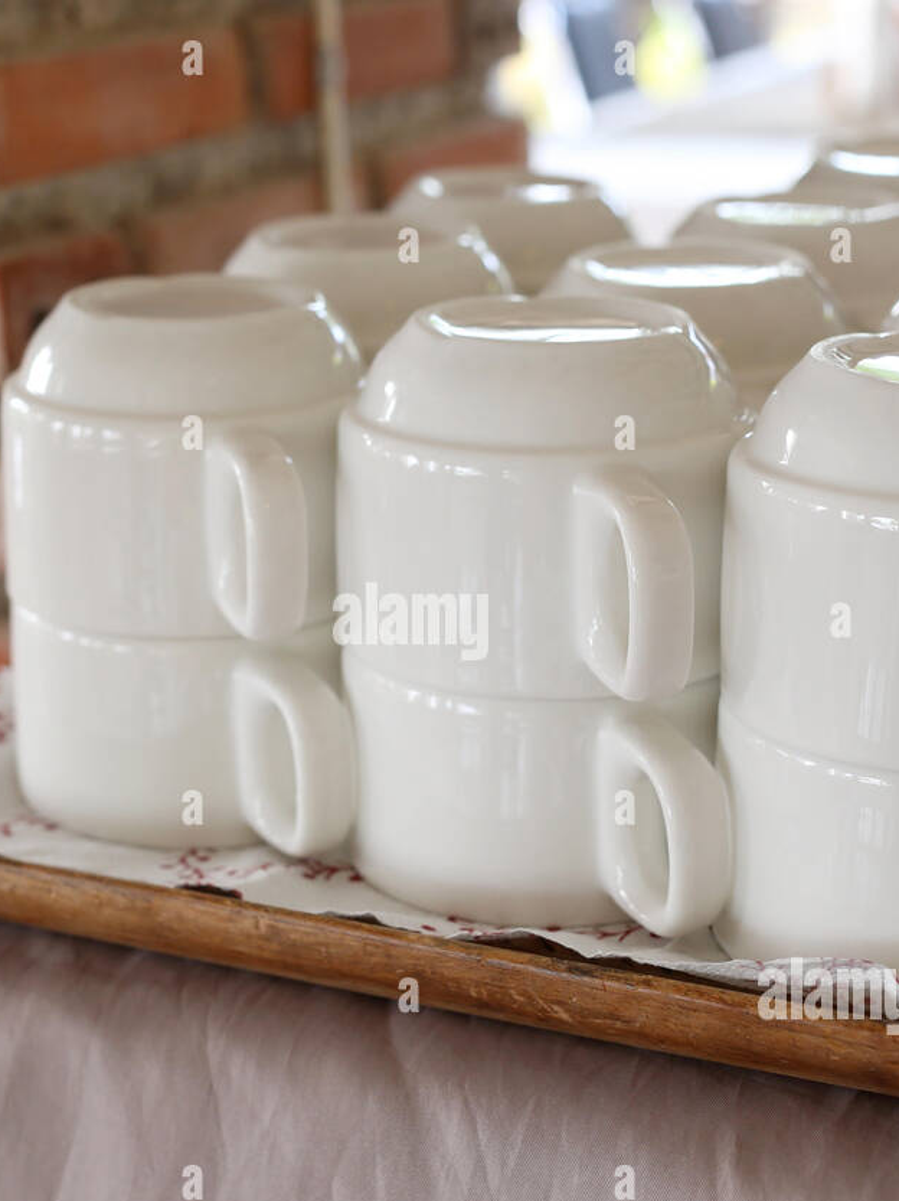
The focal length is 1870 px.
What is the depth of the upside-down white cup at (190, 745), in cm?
57.7
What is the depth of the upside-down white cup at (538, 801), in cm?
52.2
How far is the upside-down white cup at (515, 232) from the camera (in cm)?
74.3
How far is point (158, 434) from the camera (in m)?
0.558
